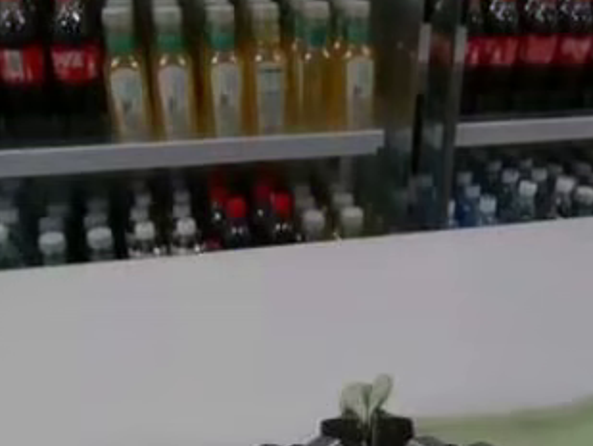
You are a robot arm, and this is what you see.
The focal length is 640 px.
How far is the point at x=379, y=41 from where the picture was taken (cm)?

Close to 104.7 centimeters.

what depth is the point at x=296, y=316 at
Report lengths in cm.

43.9 centimeters from the camera.

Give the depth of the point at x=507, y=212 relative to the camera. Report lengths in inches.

Close to 48.0 inches.

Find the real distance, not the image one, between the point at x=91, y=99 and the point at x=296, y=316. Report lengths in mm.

Around 664 millimeters.

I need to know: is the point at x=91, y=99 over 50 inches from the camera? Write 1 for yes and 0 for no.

0

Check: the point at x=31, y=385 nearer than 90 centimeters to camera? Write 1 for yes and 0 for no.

1

